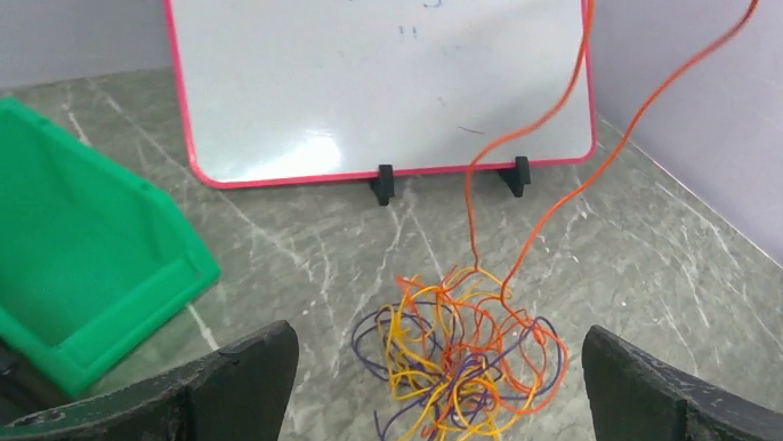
Are my finger tips less than 64 centimetres off from the green bin at (94,262)? Write 1 for yes and 0 for no.

1

Are my finger tips less than 17 centimetres off from the whiteboard at (332,88)? Write 1 for yes and 0 for no.

0

